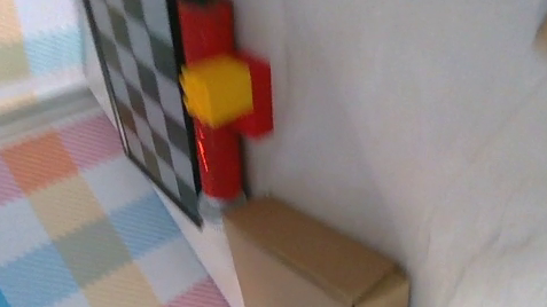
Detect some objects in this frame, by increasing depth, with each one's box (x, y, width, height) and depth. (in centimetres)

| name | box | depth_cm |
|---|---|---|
| yellow block | [181, 55, 72, 72] | 32.4 |
| red block | [233, 53, 40, 84] | 36.6 |
| red cylinder | [193, 118, 49, 81] | 40.2 |

